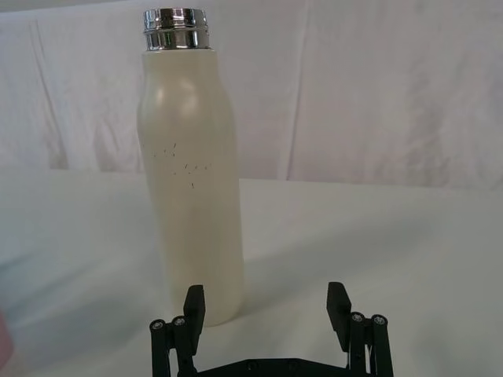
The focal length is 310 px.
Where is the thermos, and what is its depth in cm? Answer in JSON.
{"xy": [194, 173], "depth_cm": 20.1}
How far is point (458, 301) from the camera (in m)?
0.26
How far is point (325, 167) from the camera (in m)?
0.56
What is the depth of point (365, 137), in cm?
52.6
